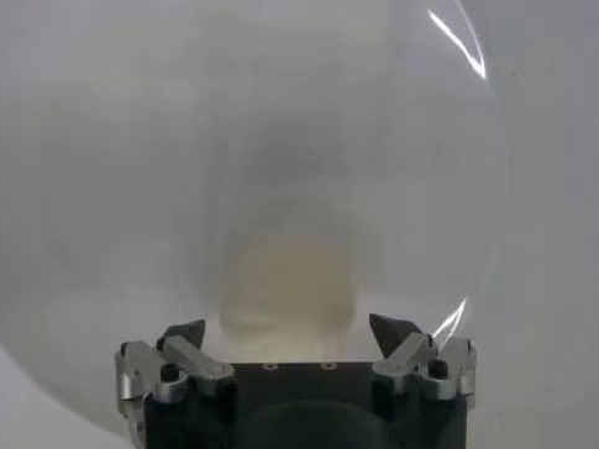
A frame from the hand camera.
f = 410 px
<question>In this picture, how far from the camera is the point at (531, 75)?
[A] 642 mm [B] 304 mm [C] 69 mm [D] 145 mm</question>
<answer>[B]</answer>
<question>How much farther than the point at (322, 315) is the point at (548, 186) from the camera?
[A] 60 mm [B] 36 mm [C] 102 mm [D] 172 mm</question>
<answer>[A]</answer>
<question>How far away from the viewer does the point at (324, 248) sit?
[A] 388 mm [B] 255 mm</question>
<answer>[B]</answer>
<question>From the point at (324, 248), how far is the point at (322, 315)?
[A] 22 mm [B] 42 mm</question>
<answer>[B]</answer>
